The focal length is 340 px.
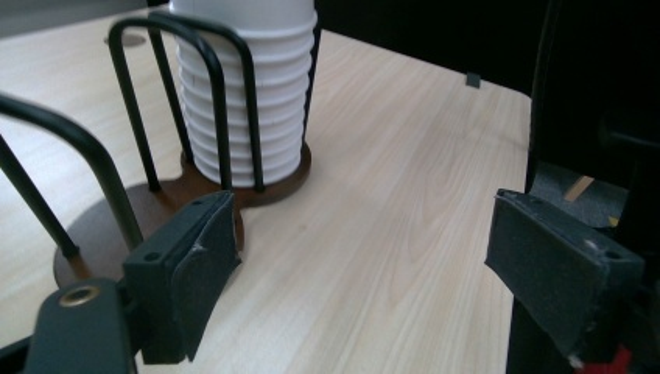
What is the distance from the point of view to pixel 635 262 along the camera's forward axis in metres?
0.059

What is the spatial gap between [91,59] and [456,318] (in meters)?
0.468

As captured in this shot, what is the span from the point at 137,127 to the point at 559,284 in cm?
22.1

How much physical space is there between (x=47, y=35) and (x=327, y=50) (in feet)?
1.208

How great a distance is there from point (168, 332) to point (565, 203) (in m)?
1.615

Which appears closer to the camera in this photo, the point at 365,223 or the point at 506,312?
the point at 506,312

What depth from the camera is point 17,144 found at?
10.64 inches

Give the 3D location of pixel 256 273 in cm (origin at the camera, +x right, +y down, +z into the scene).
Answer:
(-4.6, 5.6, 21.4)

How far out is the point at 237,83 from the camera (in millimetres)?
195

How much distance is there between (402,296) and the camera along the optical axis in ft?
0.709

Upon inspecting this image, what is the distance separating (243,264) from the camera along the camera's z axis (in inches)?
8.60

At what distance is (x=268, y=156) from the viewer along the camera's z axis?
24.0cm

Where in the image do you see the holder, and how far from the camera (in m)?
(156, 194), 0.237 m

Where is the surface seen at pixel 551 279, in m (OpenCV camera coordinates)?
(0.047, 0.020, 0.071)

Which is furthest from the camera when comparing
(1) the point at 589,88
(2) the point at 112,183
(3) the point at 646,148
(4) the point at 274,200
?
(1) the point at 589,88

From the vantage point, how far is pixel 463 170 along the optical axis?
0.328 meters

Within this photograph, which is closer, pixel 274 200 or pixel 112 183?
pixel 112 183

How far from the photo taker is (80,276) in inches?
7.30
